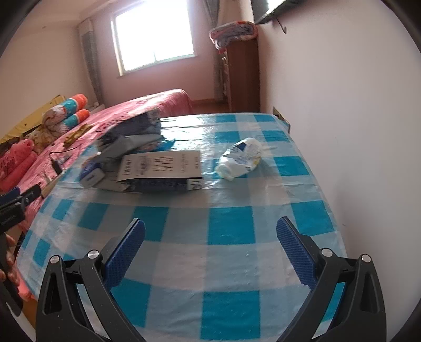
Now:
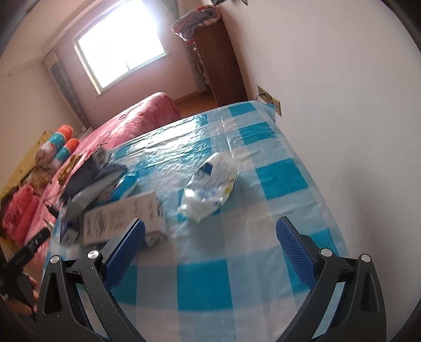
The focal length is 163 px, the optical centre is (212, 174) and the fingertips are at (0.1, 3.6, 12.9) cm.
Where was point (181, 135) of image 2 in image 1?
[212, 125]
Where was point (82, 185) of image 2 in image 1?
[129, 132]
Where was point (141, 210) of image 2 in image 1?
[187, 161]
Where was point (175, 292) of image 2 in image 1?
[206, 228]
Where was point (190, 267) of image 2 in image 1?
[222, 209]
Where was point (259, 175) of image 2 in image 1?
[275, 161]
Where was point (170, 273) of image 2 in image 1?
[202, 214]
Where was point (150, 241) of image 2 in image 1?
[190, 185]
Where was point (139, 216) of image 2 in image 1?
[186, 165]
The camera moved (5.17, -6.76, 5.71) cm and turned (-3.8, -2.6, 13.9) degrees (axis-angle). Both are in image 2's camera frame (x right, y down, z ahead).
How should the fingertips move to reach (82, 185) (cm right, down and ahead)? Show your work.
In image 1: (129, 132)
Lens distortion: too large to triangulate
Estimated depth ~ 20.6 cm
Right of the camera ~ -21.6 cm
Down from the camera ~ 1.8 cm
From the fingertips = (right, down, depth) - fingertips = (-21.6, 1.8, 20.6) - (0.1, 3.6, 12.9) = (-21.7, -1.8, 7.7) cm
Would the fingertips close on that exact spot? no
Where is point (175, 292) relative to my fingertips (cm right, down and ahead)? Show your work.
In image 1: (206, 228)
Lens distortion: too large to triangulate
Estimated depth ~ 12.7 cm
Right of the camera ~ -3.6 cm
Down from the camera ~ 11.7 cm
From the fingertips = (right, down, depth) - fingertips = (-3.6, 11.7, 12.7) - (0.1, 3.6, 12.9) = (-3.7, 8.1, -0.2) cm
Would the fingertips close on that exact spot? no
